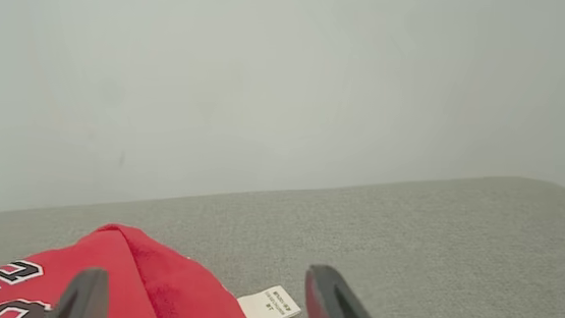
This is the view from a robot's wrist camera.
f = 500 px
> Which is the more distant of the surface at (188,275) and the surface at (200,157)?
the surface at (200,157)
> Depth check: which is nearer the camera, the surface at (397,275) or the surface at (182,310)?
the surface at (182,310)
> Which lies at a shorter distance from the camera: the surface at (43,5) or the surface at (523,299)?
the surface at (523,299)
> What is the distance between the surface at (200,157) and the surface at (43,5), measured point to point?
251 millimeters
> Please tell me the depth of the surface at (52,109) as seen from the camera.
625 millimeters
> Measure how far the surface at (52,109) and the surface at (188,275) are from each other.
423 millimeters
